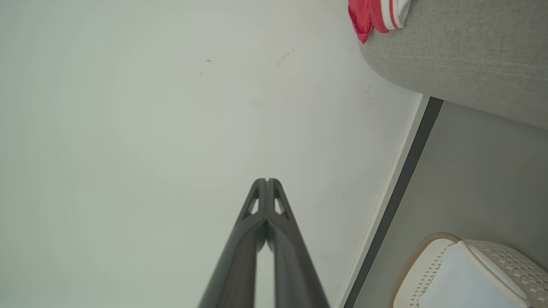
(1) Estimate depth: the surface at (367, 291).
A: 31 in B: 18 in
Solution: A: 31 in
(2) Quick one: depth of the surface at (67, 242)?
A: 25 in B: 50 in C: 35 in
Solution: A: 25 in
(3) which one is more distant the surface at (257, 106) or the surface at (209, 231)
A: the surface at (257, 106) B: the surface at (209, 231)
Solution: B: the surface at (209, 231)
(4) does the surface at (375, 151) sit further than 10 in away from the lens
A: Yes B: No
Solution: A: Yes
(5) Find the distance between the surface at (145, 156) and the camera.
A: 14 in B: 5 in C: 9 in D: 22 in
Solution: D: 22 in
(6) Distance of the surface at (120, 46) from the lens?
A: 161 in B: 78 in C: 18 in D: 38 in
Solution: C: 18 in
